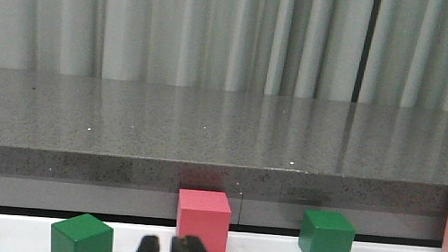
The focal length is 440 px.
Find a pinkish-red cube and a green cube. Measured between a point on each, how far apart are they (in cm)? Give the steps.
Pinkish-red cube: pixel (202, 221), depth ≈ 51.4 cm
Green cube: pixel (327, 235), depth ≈ 52.8 cm
Offset in the image plane ≈ 15.1 cm
Depth offset = 52.8 - 51.4 = 1.4 cm
Total distance = √(offset in the image plane² + depth offset²) = √(15.1² + 1.4²) = 15.2 cm
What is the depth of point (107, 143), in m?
0.610
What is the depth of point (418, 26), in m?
1.127
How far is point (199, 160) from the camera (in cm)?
57.2
